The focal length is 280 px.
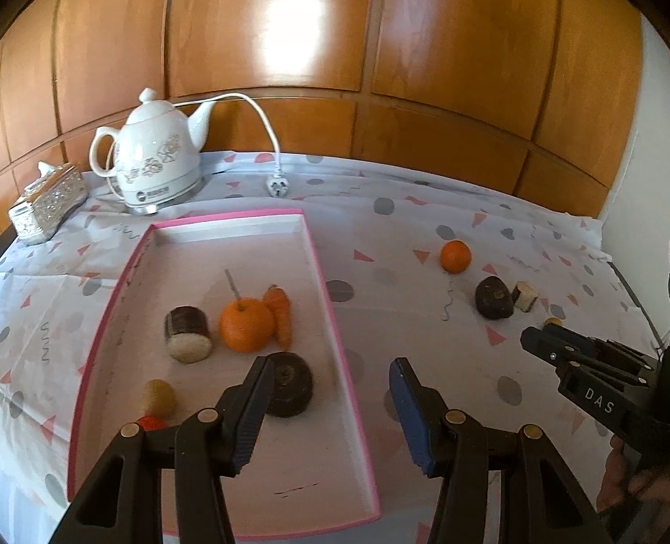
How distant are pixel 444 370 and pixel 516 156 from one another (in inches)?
20.79

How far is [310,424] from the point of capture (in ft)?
0.505

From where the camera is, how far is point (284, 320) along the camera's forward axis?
0.200 metres

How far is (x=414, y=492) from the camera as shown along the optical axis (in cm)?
12.4

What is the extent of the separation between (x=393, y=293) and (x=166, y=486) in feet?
0.819

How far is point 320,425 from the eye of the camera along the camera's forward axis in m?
0.154

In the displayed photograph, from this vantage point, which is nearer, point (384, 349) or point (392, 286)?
point (384, 349)

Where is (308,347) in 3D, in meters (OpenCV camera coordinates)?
(-0.020, 0.056, 0.200)

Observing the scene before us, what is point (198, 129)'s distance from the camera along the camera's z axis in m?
0.347

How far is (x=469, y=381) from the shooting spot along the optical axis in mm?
192

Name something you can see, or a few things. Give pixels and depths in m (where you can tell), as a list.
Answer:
- carrot (280, 315): 0.202 m
- pink-rimmed tray (273, 257): 0.277 m
- white kettle (154, 159): 0.306 m
- yellowish fruit (158, 397): 0.132 m
- tissue box (48, 202)

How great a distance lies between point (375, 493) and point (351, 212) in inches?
12.78

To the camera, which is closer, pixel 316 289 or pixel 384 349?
pixel 384 349

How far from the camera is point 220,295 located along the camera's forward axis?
23.1 centimetres

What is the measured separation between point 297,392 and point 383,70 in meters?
0.499

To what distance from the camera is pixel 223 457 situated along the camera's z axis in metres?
0.059

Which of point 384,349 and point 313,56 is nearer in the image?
point 384,349

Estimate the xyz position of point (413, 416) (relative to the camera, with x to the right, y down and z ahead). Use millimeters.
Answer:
(26, 48, 80)
